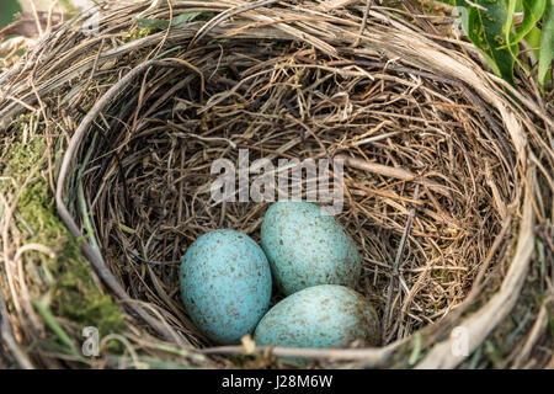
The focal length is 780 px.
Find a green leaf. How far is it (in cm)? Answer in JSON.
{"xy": [166, 22], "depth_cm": 20.8}
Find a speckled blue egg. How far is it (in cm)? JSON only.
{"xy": [319, 319], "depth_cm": 18.6}
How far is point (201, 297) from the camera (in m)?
0.199
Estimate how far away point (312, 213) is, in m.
0.214
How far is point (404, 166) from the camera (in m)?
0.223
